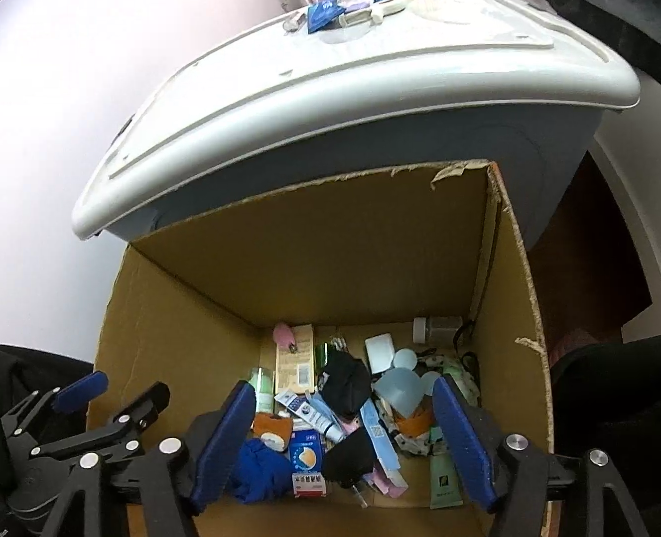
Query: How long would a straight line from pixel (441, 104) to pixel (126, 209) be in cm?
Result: 28 cm
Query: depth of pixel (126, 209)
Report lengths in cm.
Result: 25 cm
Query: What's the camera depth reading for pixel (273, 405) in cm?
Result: 43 cm
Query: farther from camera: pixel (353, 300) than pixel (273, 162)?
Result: yep
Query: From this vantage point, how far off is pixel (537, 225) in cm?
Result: 34 cm
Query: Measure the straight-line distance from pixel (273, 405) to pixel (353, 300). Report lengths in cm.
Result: 21 cm
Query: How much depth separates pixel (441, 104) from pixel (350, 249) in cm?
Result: 11 cm
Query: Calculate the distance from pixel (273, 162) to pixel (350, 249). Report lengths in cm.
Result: 11 cm
